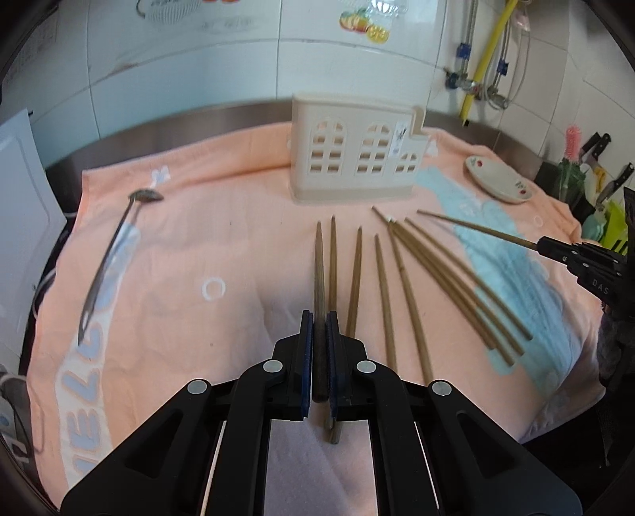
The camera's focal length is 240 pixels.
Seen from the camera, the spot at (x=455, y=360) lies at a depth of 0.189 m.
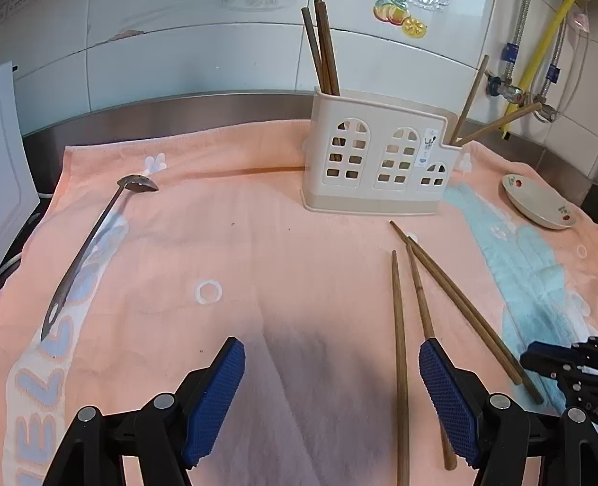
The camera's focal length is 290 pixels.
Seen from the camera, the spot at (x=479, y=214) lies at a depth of 0.407 m.
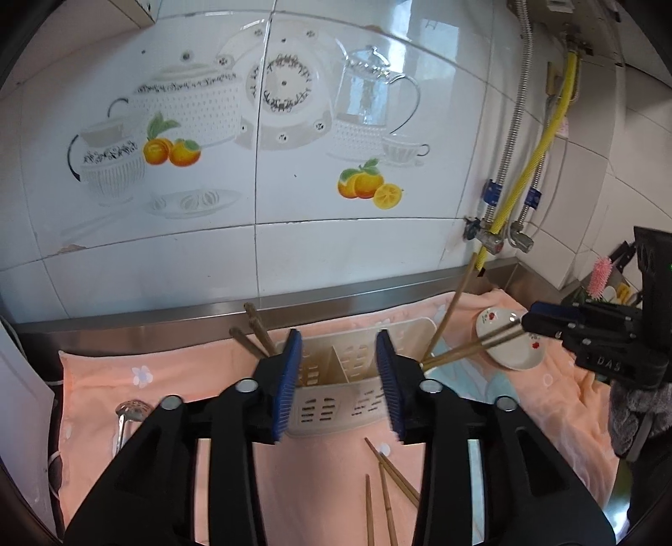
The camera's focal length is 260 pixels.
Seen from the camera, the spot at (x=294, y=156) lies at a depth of 0.264 m.
